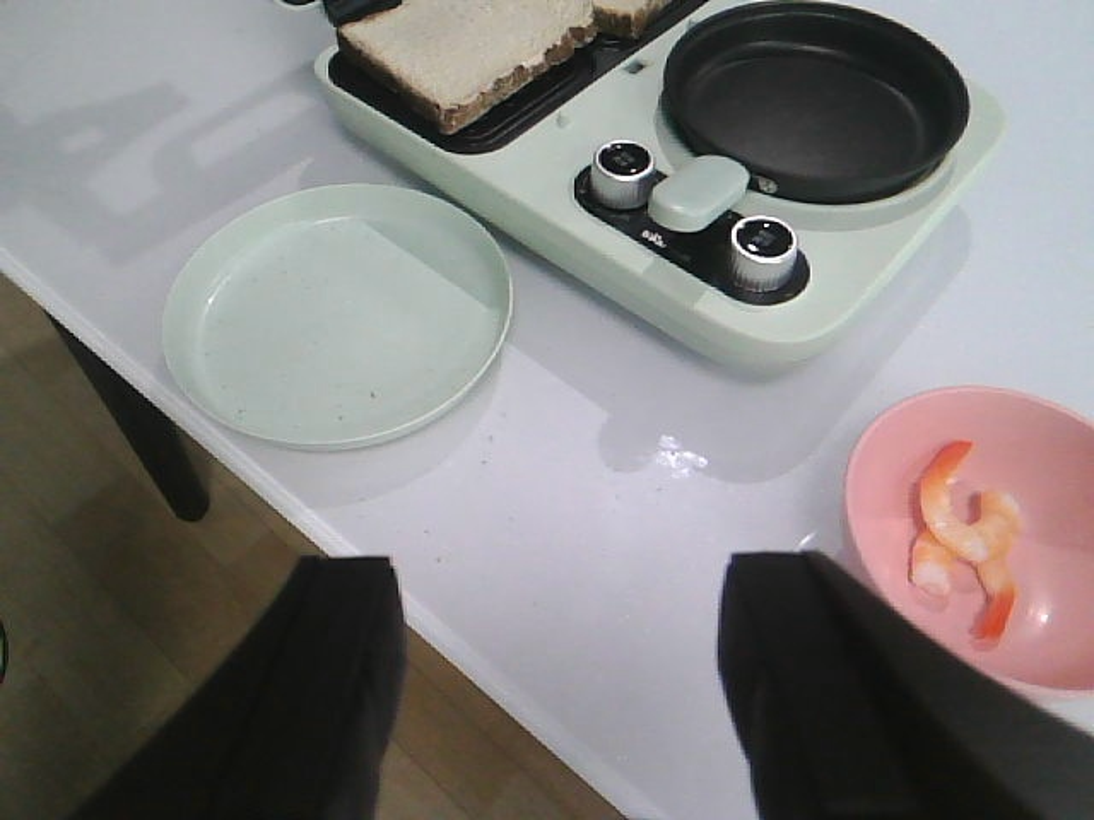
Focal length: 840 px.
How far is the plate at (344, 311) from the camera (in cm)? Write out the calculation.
True span ≈ 18.5 cm
Edges: (164, 316), (510, 316)
Span in pixels = 510 − 164 = 346 px
Distance = focal length × true span ÷ span in pixels = 840 × 18.5 ÷ 346 = 44.9 cm
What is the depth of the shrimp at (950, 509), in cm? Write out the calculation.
True span ≈ 4.9 cm
Edges: (941, 448), (957, 556)
Span in pixels = √((957 − 941)² + (556 − 448)²) = 109 px
Distance = focal length × true span ÷ span in pixels = 840 × 4.9 ÷ 109 = 37.8 cm
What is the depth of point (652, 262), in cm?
41.8
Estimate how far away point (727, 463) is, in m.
0.422
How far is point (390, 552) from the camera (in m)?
0.392
